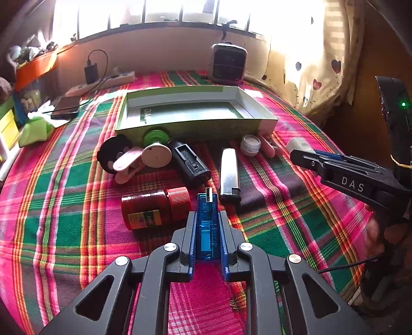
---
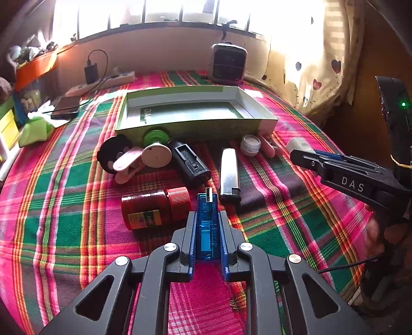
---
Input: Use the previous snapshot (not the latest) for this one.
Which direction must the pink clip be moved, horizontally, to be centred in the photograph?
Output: Right
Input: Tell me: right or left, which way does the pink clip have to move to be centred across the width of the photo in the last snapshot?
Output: Right
